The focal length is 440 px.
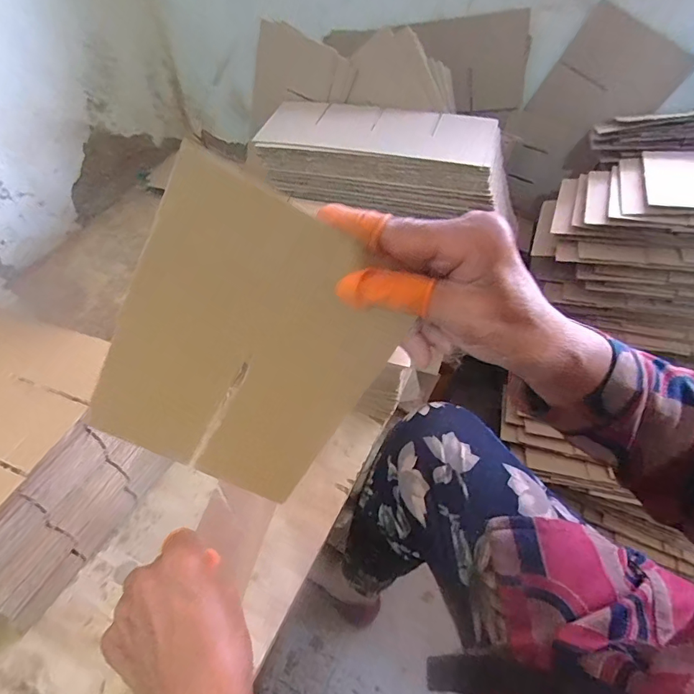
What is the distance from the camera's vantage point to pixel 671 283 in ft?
1.84

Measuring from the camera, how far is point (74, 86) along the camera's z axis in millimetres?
773

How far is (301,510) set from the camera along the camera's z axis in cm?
53.1

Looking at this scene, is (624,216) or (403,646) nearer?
(624,216)

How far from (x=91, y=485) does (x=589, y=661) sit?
0.48 m

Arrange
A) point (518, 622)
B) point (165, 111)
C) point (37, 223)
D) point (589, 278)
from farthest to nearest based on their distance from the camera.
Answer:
point (165, 111) > point (37, 223) > point (589, 278) > point (518, 622)

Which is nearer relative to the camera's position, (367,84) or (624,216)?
(624,216)

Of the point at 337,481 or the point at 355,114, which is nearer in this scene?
the point at 337,481

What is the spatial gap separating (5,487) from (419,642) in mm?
663

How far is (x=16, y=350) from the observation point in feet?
1.53

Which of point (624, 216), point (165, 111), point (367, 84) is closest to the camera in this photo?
point (624, 216)

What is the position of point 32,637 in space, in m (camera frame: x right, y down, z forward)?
(-0.320, 0.296, 0.443)

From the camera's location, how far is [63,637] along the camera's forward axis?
44.4 centimetres

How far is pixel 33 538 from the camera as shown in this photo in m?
0.42

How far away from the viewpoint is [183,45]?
0.89 meters

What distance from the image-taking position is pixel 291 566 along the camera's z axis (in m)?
0.49

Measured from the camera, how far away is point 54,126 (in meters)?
0.77

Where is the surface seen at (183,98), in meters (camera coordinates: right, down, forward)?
(-0.361, -0.550, 0.963)

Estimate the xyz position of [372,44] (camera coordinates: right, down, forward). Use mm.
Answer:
(37, -431, 620)

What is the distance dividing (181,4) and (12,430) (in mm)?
836

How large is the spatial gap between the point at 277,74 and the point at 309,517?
0.68 m

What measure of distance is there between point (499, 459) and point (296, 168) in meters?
0.49

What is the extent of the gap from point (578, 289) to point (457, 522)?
1.260ft
